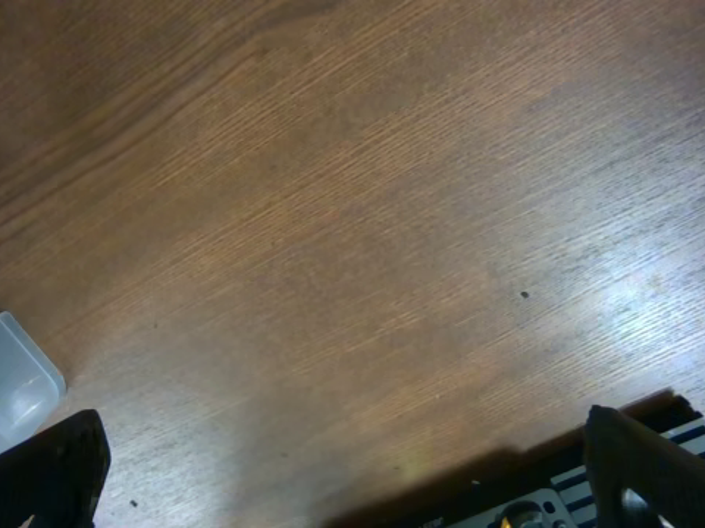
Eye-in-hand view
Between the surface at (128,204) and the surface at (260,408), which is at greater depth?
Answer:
the surface at (260,408)
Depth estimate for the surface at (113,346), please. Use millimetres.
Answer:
323 mm
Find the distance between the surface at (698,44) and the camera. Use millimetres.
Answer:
253 mm
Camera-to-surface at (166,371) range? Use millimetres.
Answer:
328 mm
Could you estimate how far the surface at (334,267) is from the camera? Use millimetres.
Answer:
299 mm
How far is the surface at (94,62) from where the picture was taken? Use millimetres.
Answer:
264 mm
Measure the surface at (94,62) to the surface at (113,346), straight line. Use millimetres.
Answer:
183 mm
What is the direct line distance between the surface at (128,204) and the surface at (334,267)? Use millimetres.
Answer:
134 mm
